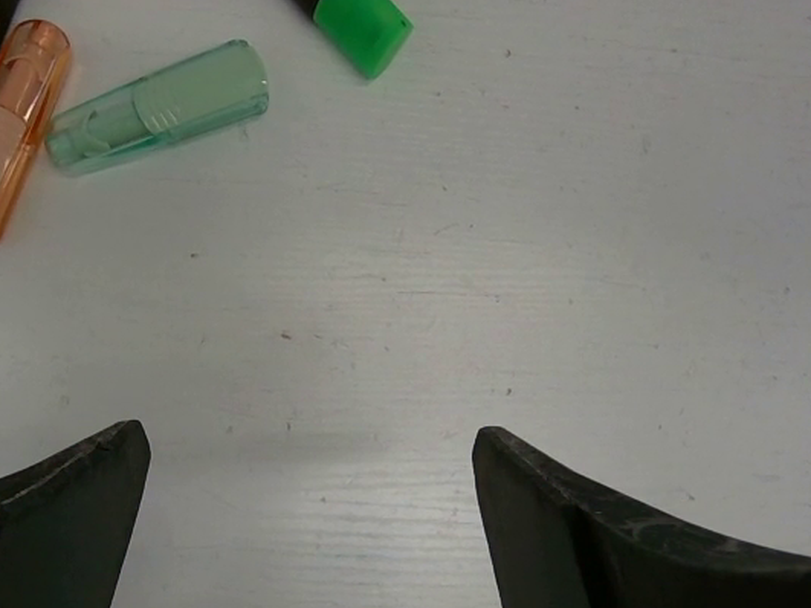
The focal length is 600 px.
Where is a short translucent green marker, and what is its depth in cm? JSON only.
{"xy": [216, 89], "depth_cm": 21.9}
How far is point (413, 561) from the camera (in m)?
0.25
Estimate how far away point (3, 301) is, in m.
0.23
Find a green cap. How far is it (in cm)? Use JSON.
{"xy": [368, 29], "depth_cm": 21.8}
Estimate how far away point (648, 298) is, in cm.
25.2
